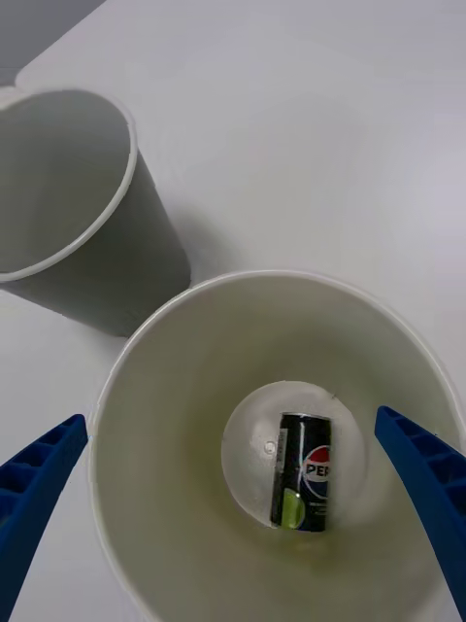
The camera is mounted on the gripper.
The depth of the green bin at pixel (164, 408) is 11.6 in.
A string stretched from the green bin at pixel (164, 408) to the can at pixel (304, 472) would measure 6.3 in.
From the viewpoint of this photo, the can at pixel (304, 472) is 14.2 in away.
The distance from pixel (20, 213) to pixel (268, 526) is 16.5 in.
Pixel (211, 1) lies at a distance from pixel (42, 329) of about 26.9 in.
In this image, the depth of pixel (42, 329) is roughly 21.1 in.
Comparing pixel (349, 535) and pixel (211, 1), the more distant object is pixel (211, 1).
